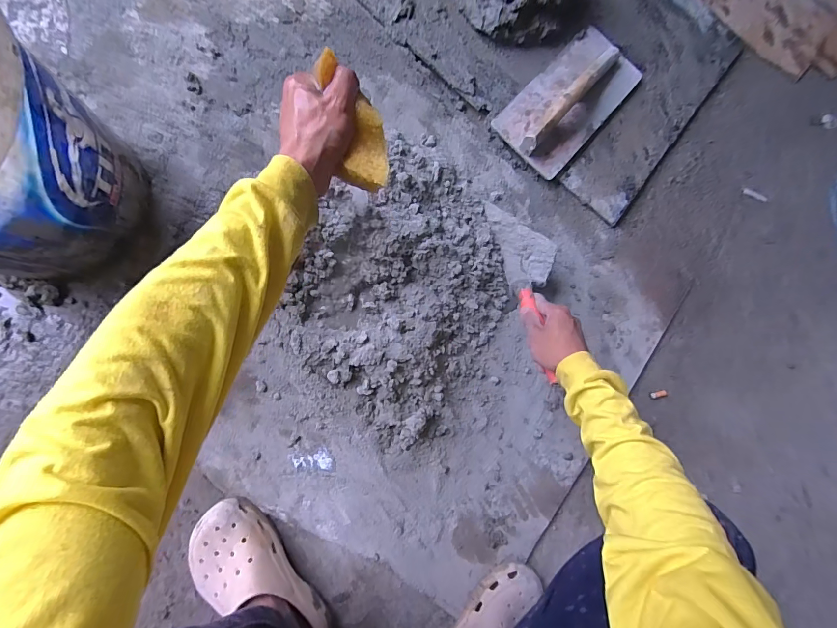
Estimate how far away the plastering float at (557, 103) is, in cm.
72.7
